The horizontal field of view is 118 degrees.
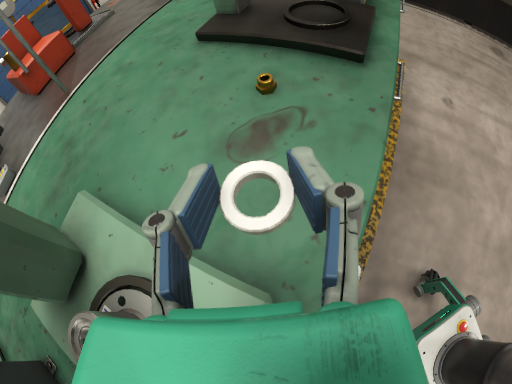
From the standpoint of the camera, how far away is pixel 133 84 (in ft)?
1.42

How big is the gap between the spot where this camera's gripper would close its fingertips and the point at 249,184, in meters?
0.17

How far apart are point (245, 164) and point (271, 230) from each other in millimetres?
41

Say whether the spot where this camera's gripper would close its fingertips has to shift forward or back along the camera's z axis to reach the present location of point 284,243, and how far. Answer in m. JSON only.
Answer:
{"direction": "forward", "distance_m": 0.132}

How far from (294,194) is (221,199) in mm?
39

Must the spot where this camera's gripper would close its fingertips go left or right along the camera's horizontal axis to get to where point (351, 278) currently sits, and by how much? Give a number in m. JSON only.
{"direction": "right", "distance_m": 0.030}

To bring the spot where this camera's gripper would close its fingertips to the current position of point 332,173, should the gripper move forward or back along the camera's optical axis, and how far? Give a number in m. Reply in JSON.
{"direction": "forward", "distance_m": 0.155}

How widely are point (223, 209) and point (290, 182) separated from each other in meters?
0.04

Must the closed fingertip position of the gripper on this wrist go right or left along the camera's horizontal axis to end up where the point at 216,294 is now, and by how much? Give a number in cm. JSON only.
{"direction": "left", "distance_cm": 3.6}

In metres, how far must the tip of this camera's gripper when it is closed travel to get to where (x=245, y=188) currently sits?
0.17

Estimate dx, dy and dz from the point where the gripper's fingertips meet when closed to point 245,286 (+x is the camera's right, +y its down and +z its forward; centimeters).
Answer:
(-0.8, 9.3, 9.6)

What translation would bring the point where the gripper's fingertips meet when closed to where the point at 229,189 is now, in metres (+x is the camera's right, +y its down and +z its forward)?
(-0.013, 0.003, 0.009)

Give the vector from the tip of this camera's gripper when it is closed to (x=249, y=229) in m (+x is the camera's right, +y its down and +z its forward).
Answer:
(-0.002, 0.023, -0.002)

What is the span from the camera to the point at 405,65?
1.44 meters

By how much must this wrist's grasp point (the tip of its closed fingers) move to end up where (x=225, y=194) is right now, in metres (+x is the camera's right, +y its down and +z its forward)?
(-0.015, 0.005, 0.008)

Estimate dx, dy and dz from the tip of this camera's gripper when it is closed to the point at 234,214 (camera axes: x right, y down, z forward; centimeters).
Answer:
(-1.0, 1.6, 0.3)

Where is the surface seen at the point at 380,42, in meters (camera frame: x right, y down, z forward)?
(0.236, -0.284, 0.371)

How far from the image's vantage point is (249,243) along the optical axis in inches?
10.43

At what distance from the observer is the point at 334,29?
364 millimetres

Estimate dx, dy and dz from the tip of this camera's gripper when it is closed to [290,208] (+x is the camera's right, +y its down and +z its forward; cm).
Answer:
(1.9, 1.3, -0.1)
